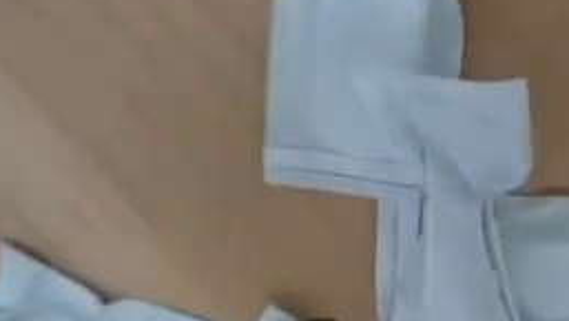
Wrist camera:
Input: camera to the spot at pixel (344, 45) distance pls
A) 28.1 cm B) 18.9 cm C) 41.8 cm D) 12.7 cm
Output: D
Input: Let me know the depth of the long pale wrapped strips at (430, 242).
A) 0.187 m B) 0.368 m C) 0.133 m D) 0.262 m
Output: C
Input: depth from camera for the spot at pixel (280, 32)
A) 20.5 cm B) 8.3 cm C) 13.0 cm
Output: C
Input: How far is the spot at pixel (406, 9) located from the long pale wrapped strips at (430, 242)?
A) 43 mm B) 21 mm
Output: A
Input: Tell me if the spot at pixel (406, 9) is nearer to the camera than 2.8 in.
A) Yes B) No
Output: B
